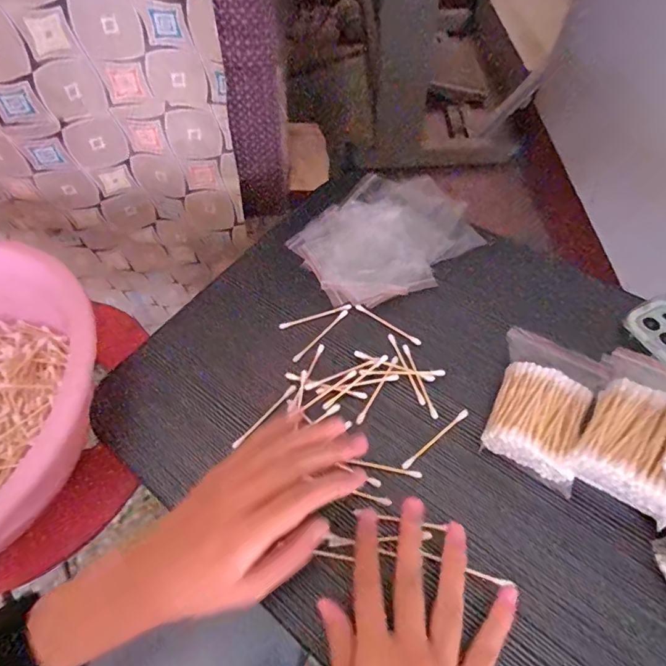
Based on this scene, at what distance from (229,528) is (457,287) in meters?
0.293

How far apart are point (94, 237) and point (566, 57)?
1.137 m

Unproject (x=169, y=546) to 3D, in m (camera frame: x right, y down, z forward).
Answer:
(-0.096, 0.125, 0.269)

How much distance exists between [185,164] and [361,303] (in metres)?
0.291

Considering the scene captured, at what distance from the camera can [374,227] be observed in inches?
18.72

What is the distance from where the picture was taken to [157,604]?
264mm

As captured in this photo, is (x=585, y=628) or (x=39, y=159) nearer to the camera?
(x=585, y=628)

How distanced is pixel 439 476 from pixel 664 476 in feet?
0.451

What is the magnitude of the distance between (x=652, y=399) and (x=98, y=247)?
2.269 feet

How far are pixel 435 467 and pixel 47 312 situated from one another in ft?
1.442

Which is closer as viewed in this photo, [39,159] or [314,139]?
[39,159]

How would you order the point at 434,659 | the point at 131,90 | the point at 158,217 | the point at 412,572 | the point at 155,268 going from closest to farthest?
the point at 434,659 → the point at 412,572 → the point at 131,90 → the point at 158,217 → the point at 155,268

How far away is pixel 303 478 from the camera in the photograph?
27.4cm

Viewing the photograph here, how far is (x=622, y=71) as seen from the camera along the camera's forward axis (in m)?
1.007

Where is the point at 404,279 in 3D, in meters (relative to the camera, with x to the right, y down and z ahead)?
(0.069, -0.052, 0.441)

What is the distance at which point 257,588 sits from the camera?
0.273 m

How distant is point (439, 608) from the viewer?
28.1cm

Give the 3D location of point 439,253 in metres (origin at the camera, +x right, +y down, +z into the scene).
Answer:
(0.106, -0.080, 0.455)

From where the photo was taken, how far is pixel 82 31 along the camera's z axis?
41.5 centimetres

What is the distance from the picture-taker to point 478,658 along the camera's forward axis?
27.2 cm

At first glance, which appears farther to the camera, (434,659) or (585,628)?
(585,628)

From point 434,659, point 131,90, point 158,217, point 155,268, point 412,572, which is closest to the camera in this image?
point 434,659

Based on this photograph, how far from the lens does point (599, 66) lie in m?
1.041
